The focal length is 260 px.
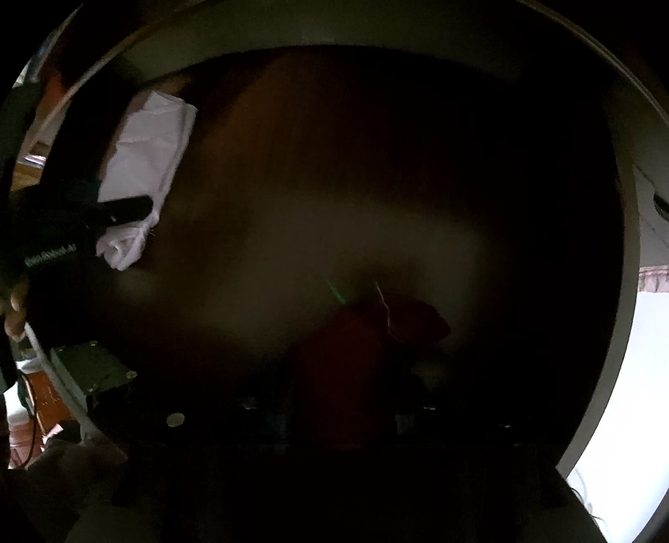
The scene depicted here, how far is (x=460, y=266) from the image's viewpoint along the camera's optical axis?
0.336 ft

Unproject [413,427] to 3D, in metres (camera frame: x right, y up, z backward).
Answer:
(0.024, -0.045, -0.071)

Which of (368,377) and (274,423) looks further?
(368,377)

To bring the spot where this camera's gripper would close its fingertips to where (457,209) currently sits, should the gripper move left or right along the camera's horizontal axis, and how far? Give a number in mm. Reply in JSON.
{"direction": "right", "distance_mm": 53}

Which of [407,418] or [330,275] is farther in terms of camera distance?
[330,275]

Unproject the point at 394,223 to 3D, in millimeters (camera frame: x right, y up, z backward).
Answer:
(25, 28, -107)

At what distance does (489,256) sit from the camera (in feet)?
0.329

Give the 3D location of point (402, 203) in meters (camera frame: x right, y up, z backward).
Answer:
(0.028, 0.037, -0.107)

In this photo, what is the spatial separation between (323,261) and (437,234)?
5.1cm

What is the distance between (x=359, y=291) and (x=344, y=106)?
0.098 m

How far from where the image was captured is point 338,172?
0.111m

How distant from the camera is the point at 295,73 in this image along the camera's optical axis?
0.117m

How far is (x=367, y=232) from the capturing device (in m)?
0.109

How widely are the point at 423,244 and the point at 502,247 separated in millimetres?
39

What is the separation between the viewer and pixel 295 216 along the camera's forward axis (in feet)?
0.372

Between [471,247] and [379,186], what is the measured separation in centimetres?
4.9

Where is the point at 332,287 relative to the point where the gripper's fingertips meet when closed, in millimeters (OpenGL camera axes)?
(-3, 37, 19)

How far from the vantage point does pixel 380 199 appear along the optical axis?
0.108 metres

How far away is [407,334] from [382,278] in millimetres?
26

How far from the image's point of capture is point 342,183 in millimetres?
111

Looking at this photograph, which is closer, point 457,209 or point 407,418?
point 407,418

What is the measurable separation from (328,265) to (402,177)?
53 millimetres

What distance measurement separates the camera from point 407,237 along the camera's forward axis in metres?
0.106

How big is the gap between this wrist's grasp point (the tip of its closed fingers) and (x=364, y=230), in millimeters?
65
